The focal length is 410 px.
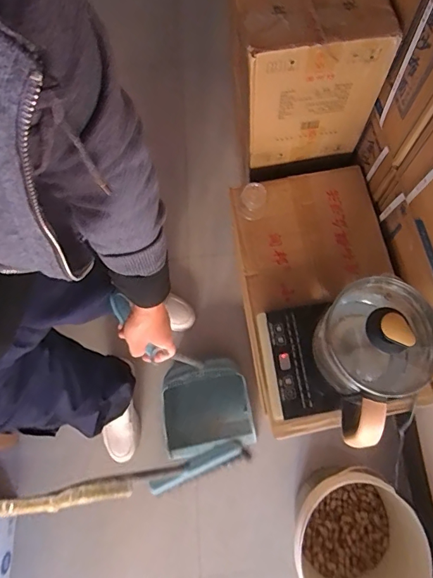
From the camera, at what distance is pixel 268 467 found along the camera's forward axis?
1.192m

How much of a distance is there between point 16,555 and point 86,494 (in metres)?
0.626

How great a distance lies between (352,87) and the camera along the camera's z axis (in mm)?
609

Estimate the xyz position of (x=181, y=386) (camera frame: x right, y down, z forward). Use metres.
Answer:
(-0.086, 0.240, 1.194)

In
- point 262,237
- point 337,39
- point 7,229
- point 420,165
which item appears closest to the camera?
point 7,229

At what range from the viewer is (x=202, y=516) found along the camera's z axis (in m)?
1.183

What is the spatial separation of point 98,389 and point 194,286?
0.470m

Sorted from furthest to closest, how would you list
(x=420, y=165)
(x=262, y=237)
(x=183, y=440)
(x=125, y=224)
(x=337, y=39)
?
(x=183, y=440)
(x=262, y=237)
(x=420, y=165)
(x=337, y=39)
(x=125, y=224)

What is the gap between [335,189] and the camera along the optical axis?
79.7 cm

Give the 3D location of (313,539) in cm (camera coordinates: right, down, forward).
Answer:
(24.3, 58.0, 112.7)

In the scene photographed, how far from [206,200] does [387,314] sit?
0.946 meters

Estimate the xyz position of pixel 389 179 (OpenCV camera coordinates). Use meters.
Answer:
(0.320, -0.203, 0.709)

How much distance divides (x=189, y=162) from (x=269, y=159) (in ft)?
2.307

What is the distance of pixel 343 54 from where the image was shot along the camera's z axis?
53.0 cm

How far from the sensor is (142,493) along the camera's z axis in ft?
3.970

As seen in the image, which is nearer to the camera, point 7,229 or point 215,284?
point 7,229

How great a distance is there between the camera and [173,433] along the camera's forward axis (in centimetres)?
121.2

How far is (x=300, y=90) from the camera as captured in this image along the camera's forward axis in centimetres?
61.0

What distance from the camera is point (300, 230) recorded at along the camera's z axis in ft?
2.630

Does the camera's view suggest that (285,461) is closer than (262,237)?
No

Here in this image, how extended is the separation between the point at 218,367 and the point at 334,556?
506 millimetres

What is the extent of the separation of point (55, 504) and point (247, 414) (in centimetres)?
58.9

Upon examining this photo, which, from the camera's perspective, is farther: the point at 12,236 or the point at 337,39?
the point at 337,39
